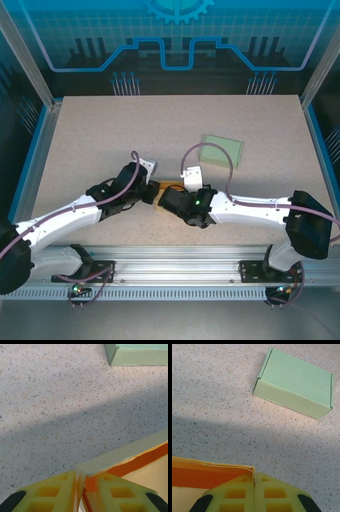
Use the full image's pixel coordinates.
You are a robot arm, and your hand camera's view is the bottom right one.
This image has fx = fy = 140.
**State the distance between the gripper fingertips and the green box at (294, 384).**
~21.8cm.

